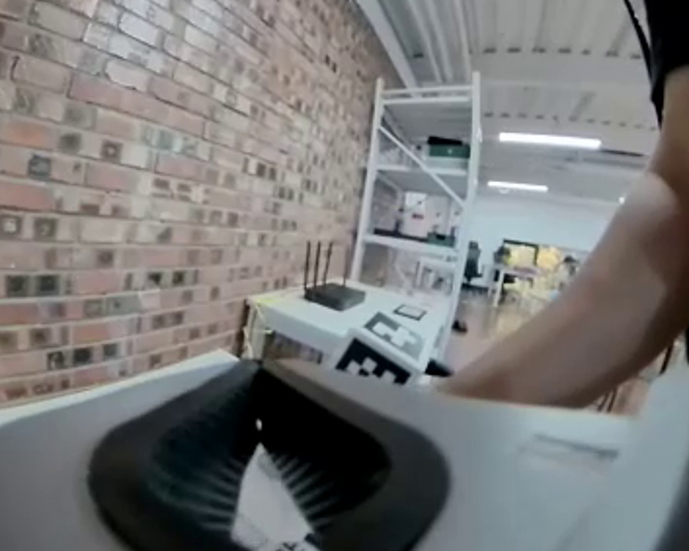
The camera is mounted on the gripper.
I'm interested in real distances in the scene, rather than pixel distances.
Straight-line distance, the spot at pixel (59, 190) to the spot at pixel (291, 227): 86 centimeters.
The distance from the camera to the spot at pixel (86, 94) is 35 centimeters.
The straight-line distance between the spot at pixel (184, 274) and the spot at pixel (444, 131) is 195 centimeters.
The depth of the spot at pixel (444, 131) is 196 centimeters.
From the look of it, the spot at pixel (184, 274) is 72 centimeters from the camera.
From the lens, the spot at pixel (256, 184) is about 91 centimeters away.
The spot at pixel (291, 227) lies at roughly 116 centimeters from the camera.
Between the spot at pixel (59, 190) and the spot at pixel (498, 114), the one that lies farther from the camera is the spot at pixel (498, 114).
